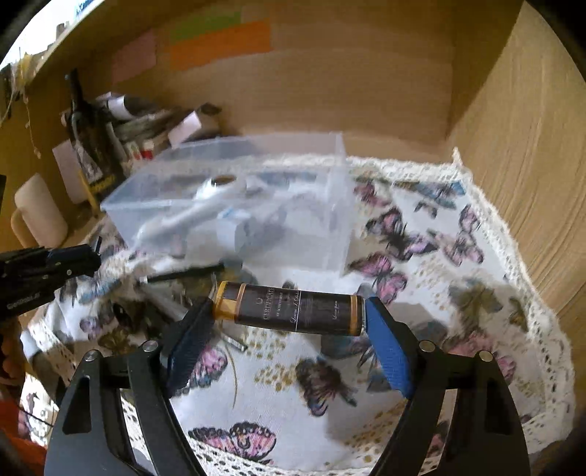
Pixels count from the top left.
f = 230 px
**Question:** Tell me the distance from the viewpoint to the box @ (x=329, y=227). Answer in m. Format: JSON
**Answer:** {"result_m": 0.161}

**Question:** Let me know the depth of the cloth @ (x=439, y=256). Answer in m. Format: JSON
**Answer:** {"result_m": 0.195}

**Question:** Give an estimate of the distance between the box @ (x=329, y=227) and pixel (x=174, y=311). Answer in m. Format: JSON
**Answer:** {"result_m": 0.129}

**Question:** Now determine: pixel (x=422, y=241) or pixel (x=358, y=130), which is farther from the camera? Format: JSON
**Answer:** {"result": "pixel (x=358, y=130)"}

